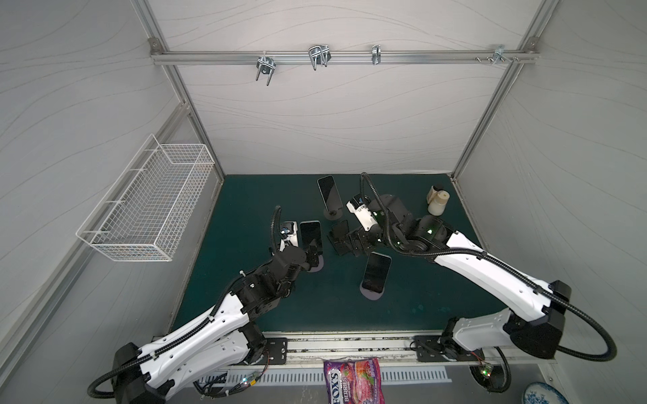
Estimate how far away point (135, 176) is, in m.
0.674
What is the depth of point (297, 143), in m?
1.133
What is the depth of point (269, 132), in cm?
107.9
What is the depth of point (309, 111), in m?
0.986
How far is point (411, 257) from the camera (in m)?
0.496
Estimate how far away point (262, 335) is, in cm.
67.6
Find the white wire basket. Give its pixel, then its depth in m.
(144, 213), 0.696 m
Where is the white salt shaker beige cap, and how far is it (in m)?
(437, 207), 1.063 m
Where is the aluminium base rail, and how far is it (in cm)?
(390, 350), 76.4 cm
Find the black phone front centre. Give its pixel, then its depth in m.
(377, 276), 0.786 m
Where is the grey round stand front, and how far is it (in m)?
(374, 295), 0.854 m
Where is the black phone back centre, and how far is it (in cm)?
(329, 188), 103.9 cm
